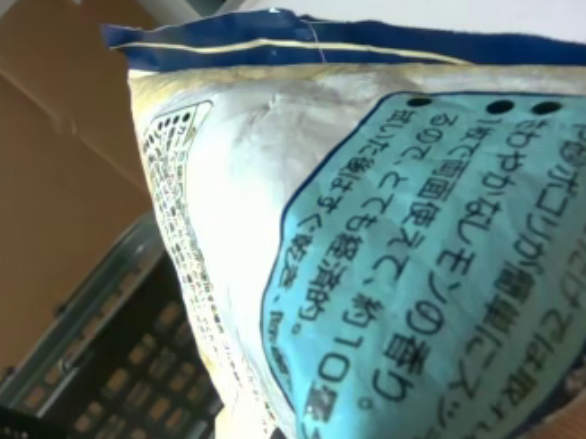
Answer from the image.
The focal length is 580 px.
What is the distance between the camera and the spot at pixel (189, 355)? (Unit: centimetres) Just the number.
=> 53.9
What is the distance between the camera and the spot at pixel (146, 11)? (Unit: centimetres) Just the number.
=> 97.3
What is the distance between the camera and the spot at pixel (85, 230)? (Unit: centimetres) Just the number.
=> 90.7
What is the distance between the camera and the spot at pixel (147, 398)? (Unit: centimetres) Just the number.
=> 52.5
What is the distance between the camera and the spot at pixel (72, 339)? (Unit: centimetres) Just the number.
=> 73.7
What is the distance between the camera and the spot at pixel (567, 430)? (Unit: centimetres) Just the number.
=> 41.7
